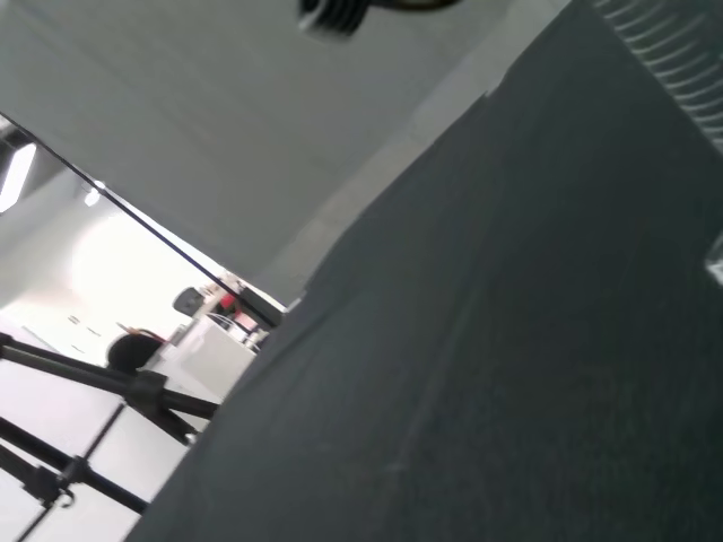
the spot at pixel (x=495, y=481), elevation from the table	0.00 metres
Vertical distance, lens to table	0.09 metres
